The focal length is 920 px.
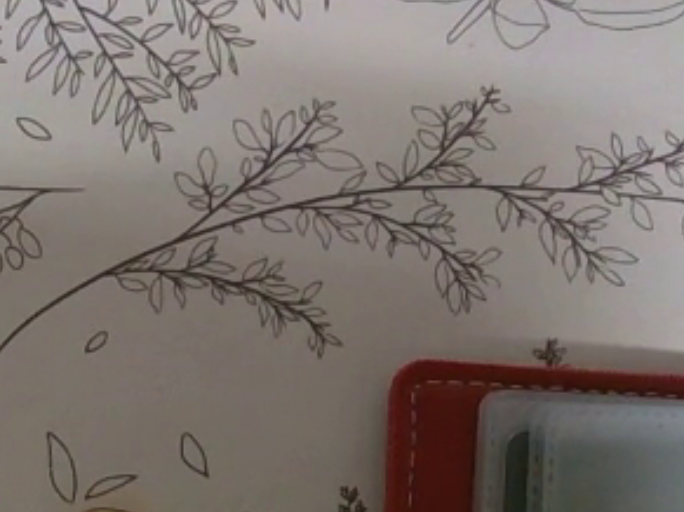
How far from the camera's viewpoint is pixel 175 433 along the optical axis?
5.27 inches

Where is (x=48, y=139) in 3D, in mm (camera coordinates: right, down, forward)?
(-45, -18, 138)

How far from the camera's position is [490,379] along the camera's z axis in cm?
13.9

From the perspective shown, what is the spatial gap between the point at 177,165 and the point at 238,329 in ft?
0.09

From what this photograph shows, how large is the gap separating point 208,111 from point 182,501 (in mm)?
59

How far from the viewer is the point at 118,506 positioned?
13.2 cm

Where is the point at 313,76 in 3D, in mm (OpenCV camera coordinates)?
(-5, -28, 143)

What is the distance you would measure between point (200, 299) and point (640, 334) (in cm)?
6.7

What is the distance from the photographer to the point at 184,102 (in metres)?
0.14

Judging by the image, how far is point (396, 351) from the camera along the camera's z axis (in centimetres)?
13.9

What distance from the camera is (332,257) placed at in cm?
14.0

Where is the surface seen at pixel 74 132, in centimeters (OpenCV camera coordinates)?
(-4.1, -1.9, 13.8)

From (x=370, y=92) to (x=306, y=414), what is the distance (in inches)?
1.99

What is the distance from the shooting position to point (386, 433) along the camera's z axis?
0.450ft

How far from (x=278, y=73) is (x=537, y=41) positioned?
41mm

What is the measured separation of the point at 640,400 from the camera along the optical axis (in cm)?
14.2

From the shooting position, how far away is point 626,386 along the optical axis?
0.14 metres
